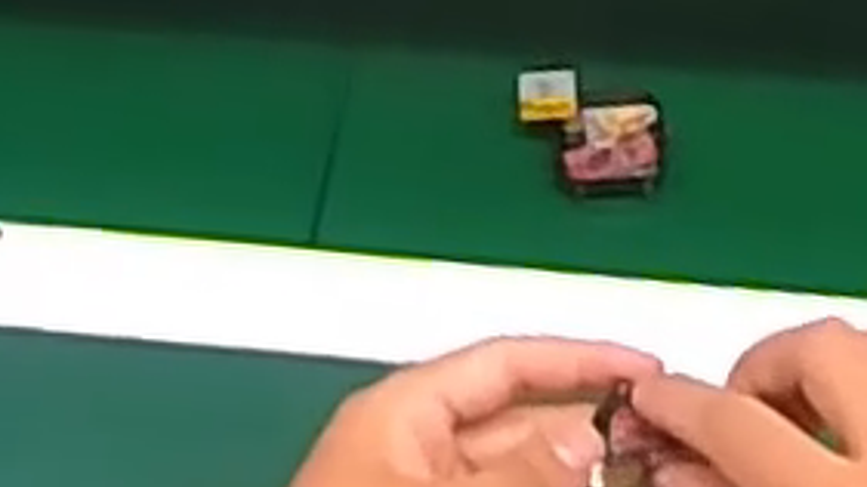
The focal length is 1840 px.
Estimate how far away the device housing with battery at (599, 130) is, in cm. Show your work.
Edge pixels: (517, 121), (663, 121)
True size ≈ 5.1 cm
Size in the image = 663 - 517 = 146 px
Distance = focal length × true size / size in the image = 1840 × 5.1 / 146 = 64.3 cm
